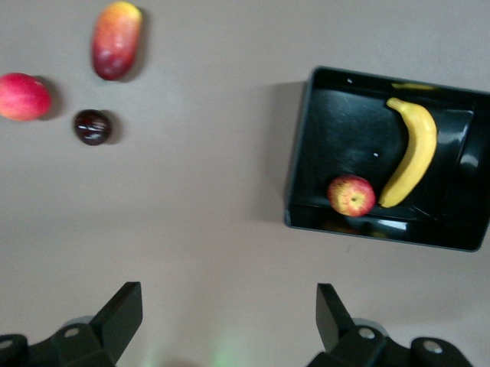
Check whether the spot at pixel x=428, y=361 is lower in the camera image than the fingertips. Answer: yes
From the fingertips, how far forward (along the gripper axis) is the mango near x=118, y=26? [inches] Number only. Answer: 11.8
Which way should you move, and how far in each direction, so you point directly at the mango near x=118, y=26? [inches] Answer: left: 7.2 / up: 10.9
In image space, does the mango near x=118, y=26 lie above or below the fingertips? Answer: above
